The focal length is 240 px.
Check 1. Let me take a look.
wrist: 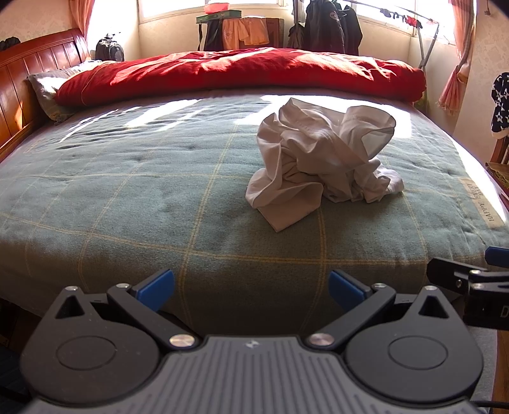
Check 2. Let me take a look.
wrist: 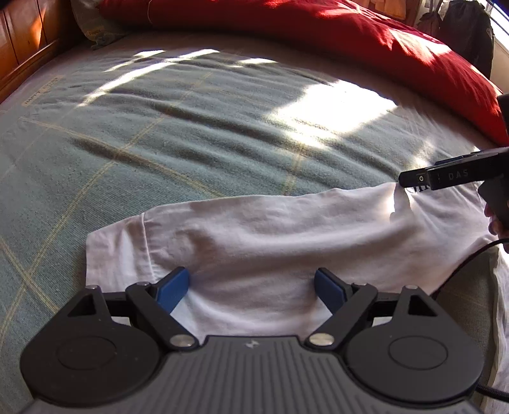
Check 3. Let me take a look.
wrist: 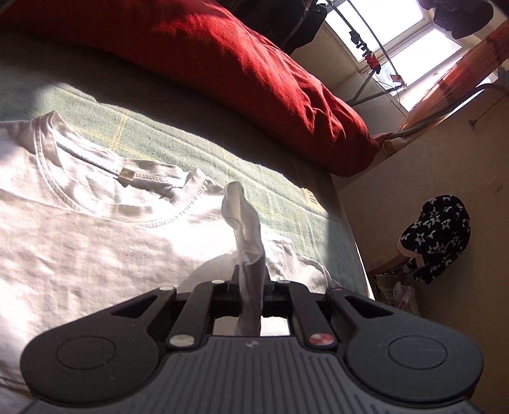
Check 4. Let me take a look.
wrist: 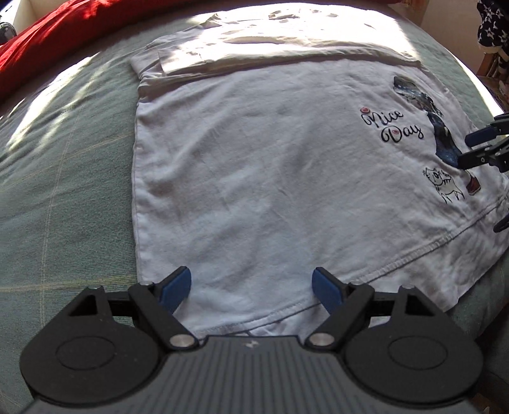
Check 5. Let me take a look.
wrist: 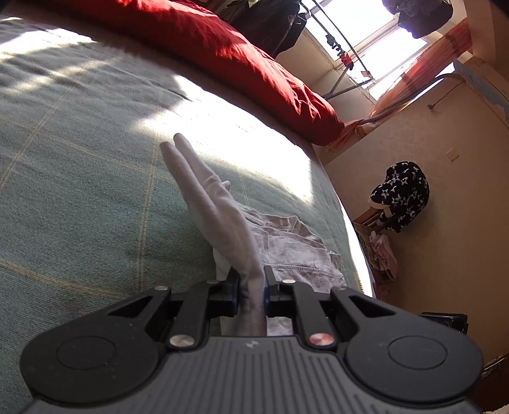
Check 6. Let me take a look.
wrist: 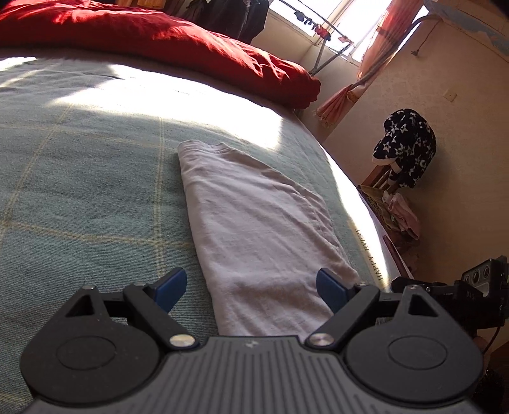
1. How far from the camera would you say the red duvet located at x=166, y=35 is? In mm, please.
524
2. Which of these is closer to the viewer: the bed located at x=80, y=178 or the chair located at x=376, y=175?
bed
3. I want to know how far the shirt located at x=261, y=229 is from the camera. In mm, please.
271
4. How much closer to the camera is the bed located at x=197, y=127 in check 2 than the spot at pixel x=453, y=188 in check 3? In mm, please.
865
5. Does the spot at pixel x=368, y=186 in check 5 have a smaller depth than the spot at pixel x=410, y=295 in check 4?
Nope
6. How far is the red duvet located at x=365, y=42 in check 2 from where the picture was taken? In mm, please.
352
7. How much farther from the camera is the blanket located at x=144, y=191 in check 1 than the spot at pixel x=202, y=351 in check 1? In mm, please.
303
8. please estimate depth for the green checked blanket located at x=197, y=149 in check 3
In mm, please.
308
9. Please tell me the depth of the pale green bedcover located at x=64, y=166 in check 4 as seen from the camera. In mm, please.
211
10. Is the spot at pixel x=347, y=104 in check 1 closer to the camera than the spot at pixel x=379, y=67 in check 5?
Yep
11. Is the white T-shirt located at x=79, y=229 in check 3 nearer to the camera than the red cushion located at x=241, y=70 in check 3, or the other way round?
white T-shirt
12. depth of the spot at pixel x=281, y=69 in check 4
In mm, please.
246
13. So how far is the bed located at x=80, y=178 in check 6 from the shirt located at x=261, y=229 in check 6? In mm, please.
212
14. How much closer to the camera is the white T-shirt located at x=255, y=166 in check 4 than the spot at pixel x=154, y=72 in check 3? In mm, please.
126
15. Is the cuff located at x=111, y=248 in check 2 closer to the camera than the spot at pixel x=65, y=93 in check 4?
Yep
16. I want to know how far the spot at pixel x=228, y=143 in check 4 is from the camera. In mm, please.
201
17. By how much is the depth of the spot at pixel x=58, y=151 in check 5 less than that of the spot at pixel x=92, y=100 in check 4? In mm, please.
81
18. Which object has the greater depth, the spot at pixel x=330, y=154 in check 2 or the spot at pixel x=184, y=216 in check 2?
spot at pixel x=330, y=154 in check 2
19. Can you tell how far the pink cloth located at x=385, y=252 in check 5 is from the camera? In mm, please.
1231
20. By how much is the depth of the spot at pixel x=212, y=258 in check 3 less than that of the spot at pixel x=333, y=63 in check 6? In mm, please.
1778
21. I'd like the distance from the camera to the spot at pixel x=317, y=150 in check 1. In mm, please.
273
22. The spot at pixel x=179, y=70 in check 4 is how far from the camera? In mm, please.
238
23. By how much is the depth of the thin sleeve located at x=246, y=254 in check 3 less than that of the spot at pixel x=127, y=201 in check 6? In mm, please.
115
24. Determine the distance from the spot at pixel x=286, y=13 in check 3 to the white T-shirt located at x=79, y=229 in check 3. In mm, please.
1292
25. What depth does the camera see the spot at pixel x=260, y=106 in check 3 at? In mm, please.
418
